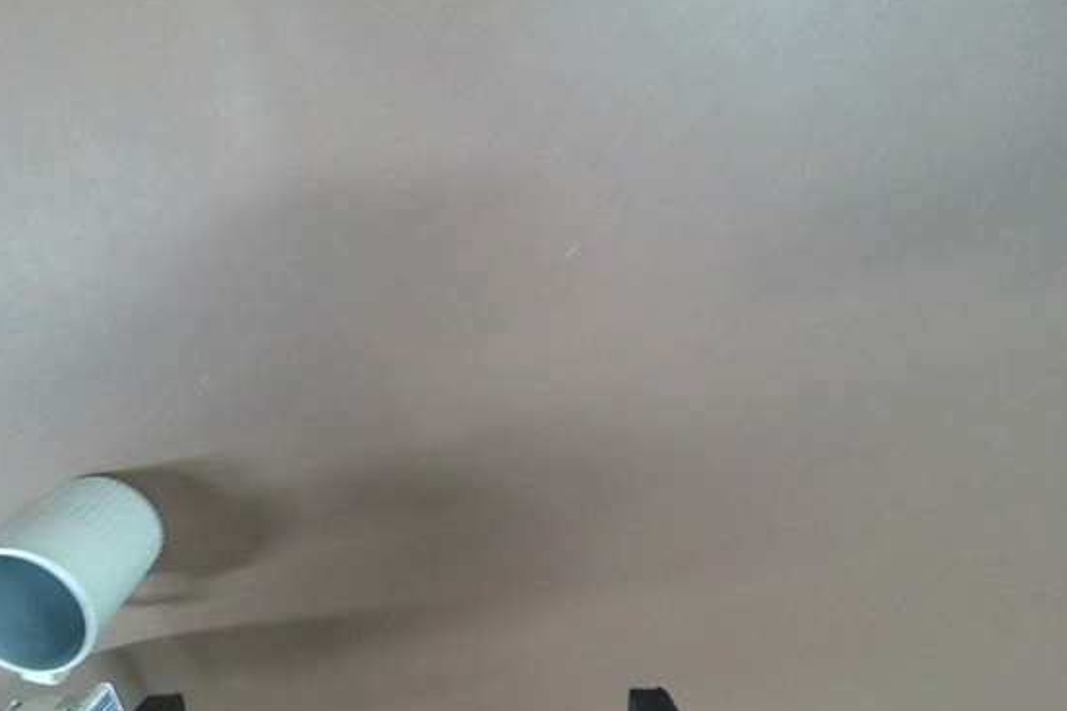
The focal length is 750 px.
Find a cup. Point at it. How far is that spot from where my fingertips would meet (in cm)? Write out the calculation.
Where the fingertips would meet: at (412, 702), depth ≈ 16.4 cm
Cup: at (33, 599), depth ≈ 44.2 cm
Forward = object depth - fingertip depth = 44.2 - 16.4 = 27.8 cm
Right of the fingertips ≈ -24.3 cm
Down from the fingertips ≈ 4.1 cm
Distance = sqrt(forward^2 + right^2 + down^2) = sqrt(27.8^2 + (-24.3)^2 + 4.1^2) = 37.2 cm
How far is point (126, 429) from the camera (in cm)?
46.6
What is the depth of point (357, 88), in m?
0.379
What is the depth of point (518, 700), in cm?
52.8
